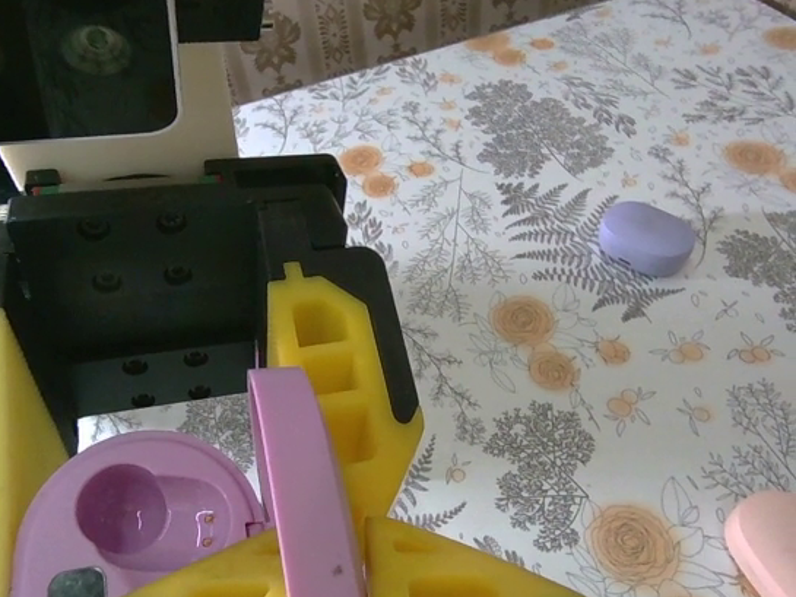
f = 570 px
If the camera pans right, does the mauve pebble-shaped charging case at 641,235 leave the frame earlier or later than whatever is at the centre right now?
later
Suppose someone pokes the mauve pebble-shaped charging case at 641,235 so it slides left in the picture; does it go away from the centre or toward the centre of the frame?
toward the centre
